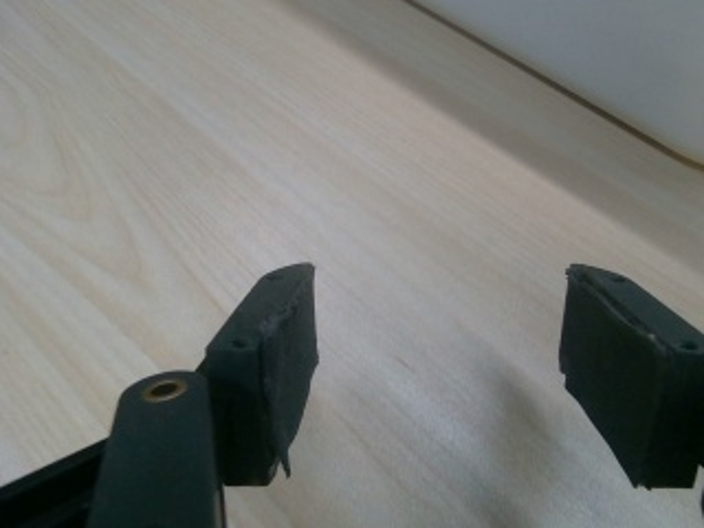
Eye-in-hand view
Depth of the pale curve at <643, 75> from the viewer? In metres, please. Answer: Roughly 0.145 metres.
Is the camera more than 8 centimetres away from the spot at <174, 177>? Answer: Yes.
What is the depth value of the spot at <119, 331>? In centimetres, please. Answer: The depth is 13.0 centimetres.
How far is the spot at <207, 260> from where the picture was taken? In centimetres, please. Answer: Looks like 14.1 centimetres.
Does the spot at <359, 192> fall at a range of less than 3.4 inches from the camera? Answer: No.
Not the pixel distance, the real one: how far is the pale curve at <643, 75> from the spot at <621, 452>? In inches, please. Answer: Best guess: 4.9 inches.
